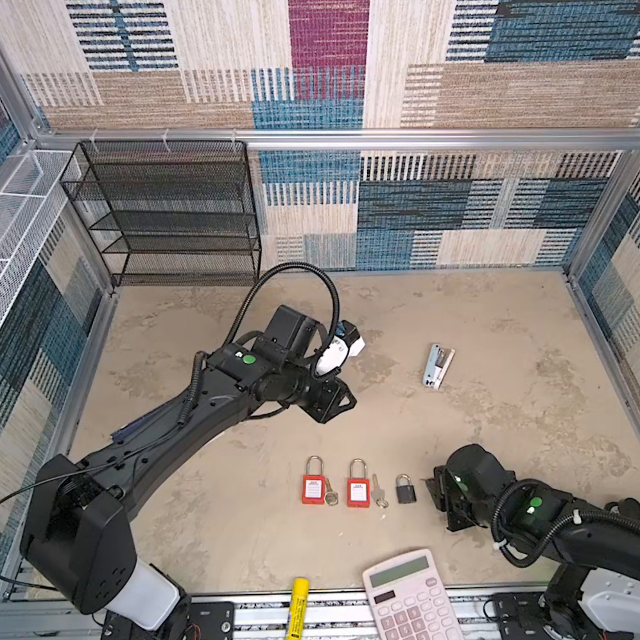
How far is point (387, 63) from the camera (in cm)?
88.1
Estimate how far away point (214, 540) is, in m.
0.825
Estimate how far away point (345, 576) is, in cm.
78.6
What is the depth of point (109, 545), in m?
0.427
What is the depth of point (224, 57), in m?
0.861
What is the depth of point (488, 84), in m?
0.920
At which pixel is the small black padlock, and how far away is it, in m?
(406, 493), 0.882 m
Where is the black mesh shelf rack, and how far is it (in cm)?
(164, 213), 113.2 cm
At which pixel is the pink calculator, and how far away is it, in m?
(414, 606), 0.747 m
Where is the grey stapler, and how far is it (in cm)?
(440, 358), 105.0 cm
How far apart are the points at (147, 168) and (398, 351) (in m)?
0.672
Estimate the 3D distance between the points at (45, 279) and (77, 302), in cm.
13.2
